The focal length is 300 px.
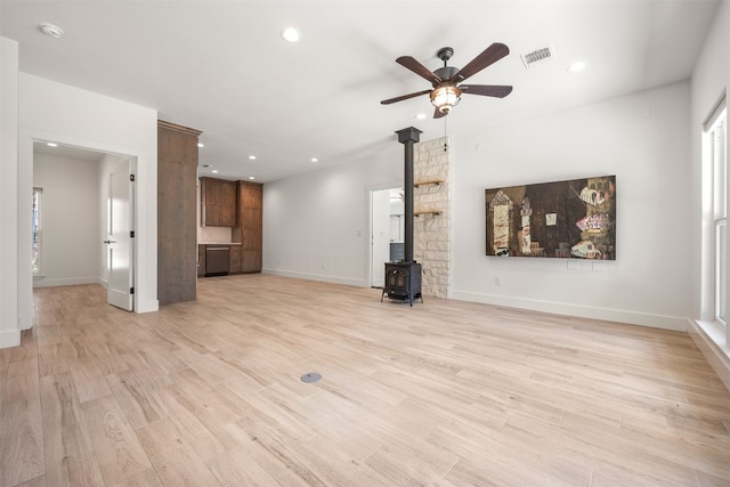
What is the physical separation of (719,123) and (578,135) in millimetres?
1381

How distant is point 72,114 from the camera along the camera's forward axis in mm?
3447

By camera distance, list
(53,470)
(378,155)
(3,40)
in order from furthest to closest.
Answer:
(378,155) → (3,40) → (53,470)

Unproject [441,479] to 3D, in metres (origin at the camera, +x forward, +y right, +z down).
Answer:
(1.23, 0.32, 0.98)

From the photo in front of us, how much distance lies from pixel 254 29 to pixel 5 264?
3.07m

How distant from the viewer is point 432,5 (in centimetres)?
227

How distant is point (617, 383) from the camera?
2076 mm

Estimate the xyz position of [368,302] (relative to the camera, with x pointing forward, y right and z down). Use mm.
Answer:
(4809, 65, 967)

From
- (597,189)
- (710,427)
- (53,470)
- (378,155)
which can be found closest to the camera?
(53,470)

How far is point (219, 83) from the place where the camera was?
11.2 ft

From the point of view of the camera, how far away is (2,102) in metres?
2.62

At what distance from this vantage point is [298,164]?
710 cm

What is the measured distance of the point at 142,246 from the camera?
4.00m

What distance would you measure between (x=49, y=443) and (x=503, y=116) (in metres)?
5.31

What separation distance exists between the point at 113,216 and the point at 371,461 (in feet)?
17.3

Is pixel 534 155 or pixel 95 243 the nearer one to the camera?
pixel 534 155

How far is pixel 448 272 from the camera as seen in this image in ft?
16.6

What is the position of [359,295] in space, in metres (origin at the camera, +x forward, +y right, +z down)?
(5.44, -0.09, 0.97)

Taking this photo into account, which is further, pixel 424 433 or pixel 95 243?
pixel 95 243

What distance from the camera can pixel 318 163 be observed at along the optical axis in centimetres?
701

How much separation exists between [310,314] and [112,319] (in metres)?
2.39

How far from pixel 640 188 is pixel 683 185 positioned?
354 mm

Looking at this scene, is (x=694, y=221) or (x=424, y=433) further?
(x=694, y=221)
